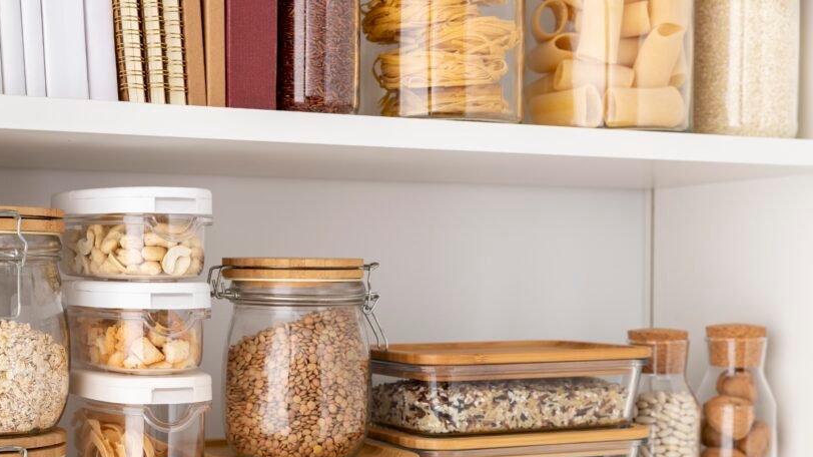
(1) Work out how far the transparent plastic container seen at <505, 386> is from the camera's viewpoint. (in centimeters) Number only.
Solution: 122.8
